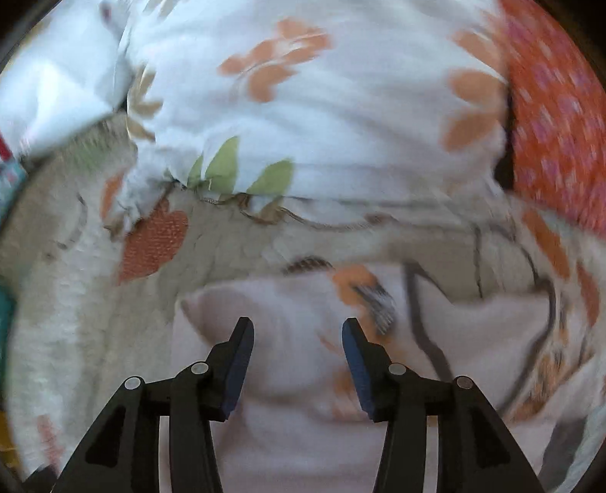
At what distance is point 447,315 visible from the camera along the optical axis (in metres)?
0.134

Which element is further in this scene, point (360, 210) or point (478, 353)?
point (360, 210)

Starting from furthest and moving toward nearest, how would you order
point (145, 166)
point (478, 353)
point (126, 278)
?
point (145, 166) > point (126, 278) > point (478, 353)

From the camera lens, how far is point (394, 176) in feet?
0.573

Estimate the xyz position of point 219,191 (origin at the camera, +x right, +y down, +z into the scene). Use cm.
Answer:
(-7.9, -5.3, 20.9)

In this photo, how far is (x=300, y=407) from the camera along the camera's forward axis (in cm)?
11.4

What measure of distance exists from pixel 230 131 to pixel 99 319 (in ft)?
0.683

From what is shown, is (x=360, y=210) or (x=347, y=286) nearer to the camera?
(x=347, y=286)

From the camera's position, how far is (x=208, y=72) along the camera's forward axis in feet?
0.483

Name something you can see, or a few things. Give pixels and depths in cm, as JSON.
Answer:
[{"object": "small pale pink garment", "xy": [301, 366], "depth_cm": 13.0}]

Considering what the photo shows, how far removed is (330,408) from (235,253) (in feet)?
0.423

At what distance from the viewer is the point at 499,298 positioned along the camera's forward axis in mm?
134

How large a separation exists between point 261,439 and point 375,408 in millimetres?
83

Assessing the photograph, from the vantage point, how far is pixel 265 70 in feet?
0.443

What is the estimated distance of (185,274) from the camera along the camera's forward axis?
17.2cm

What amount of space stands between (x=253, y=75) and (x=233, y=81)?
0.064ft

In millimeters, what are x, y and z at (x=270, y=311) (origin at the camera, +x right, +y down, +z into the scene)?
(-20, 41, 145)

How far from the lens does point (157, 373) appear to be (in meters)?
0.133
